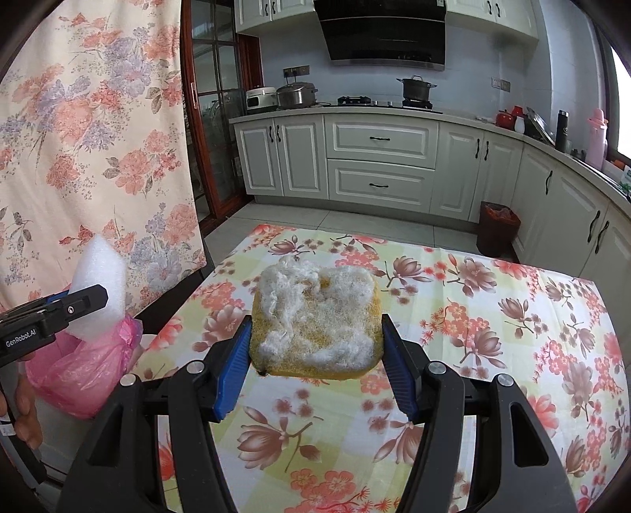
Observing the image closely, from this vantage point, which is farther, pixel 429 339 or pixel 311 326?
pixel 429 339

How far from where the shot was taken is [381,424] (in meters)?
0.194

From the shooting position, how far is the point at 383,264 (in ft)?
1.254

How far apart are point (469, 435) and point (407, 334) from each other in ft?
0.490

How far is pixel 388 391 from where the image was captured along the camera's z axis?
0.727 feet

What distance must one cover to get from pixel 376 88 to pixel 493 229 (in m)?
1.377

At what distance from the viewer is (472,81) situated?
3.909 feet

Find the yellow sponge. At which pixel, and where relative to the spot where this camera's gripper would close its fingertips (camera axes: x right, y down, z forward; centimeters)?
(316, 328), offset (-0.2, -1.0, -3.4)

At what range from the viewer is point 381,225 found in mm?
1625

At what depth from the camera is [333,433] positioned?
0.631ft

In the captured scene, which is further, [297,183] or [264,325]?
[297,183]

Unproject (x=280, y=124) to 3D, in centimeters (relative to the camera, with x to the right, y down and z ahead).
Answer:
(-26.0, -97.2, 152.3)

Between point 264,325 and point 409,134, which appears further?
point 409,134

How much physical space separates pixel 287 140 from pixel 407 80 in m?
0.970

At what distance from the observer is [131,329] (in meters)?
0.302

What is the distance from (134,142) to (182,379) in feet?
2.068

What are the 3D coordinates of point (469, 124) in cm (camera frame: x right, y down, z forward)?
(89.3, -79.9, 105.2)

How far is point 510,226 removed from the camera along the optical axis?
3.578ft
